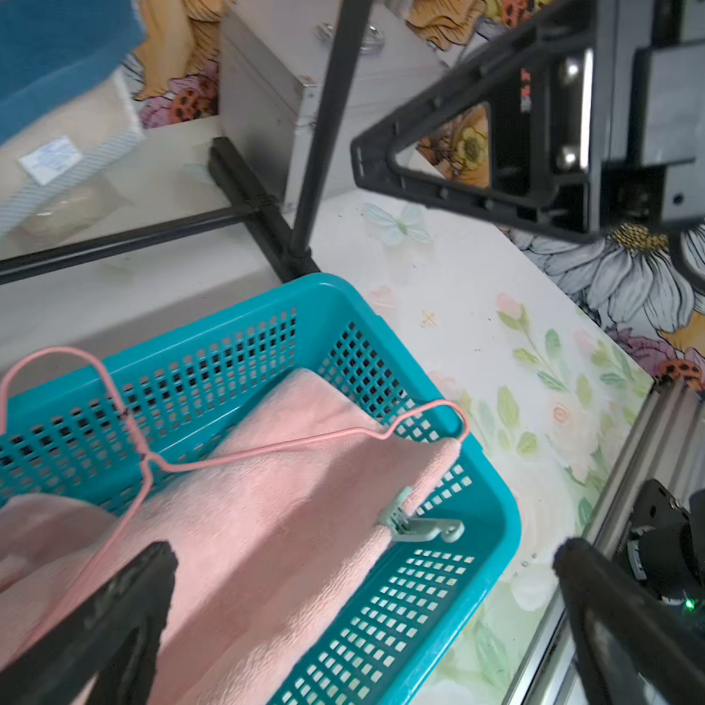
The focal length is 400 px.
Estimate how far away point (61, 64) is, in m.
0.255
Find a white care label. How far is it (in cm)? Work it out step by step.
Location: (57, 155)
Edges: (29, 174), (73, 144)
Size in the image = √((73 - 29)² + (174 - 144)²) = 53 px
True size ≈ 3.5 cm
Depth = focal length · true size / size in the image = 400 · 3.5 / 53 = 26.4 cm
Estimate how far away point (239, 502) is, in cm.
28.6
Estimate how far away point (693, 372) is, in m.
0.614
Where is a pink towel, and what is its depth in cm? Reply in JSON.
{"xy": [272, 532], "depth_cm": 29.0}
